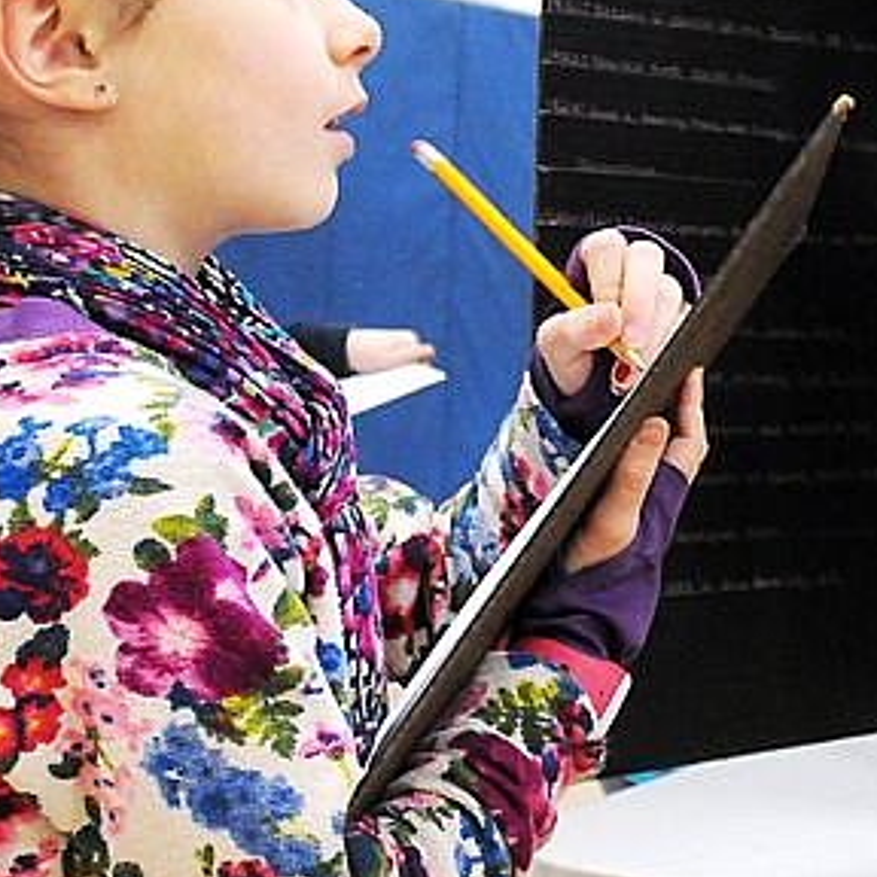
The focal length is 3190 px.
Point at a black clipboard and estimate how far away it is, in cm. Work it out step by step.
Location: (601, 461)
Edge pixels: (351, 808), (851, 95)
Size in pixels = √((851 − 351)² + (808 − 95)²) = 871 px
Actual size ≈ 35.3 cm
Distance from the camera = focal length × actual size / size in pixels = 3190 × 35.3 / 871 = 129.3 cm
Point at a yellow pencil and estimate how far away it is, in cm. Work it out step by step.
Location: (510, 239)
Edge pixels: (415, 141), (641, 369)
Size in pixels = √((641 − 415)² + (369 − 141)²) = 321 px
Actual size ≈ 13.9 cm
Distance from the camera = focal length × actual size / size in pixels = 3190 × 13.9 / 321 = 138.1 cm
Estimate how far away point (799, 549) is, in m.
1.721
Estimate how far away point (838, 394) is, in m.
1.748
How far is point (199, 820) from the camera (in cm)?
120.7
